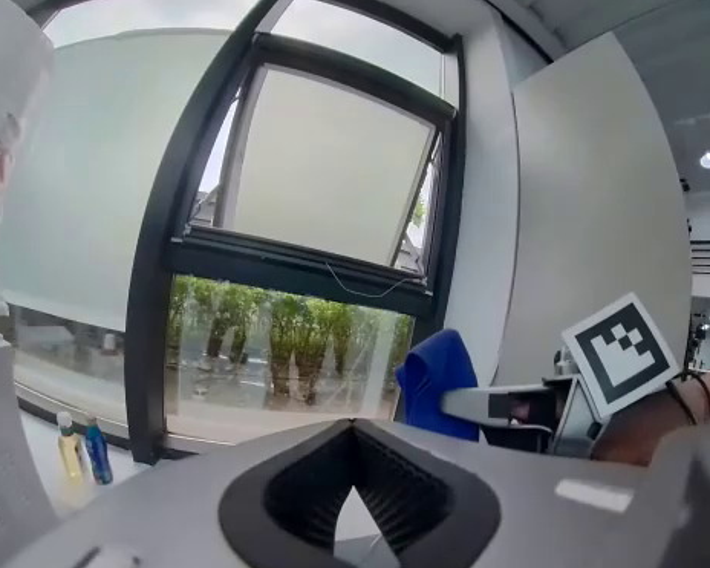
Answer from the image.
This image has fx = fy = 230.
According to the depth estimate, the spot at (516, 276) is 21.5 inches from the camera.
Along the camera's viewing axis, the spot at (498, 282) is 23.7 inches out.
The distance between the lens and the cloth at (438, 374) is 7.6 inches.
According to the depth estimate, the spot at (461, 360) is 8.0 inches from the camera.
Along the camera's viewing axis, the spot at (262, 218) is 33.0 inches out.
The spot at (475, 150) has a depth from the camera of 31.3 inches.
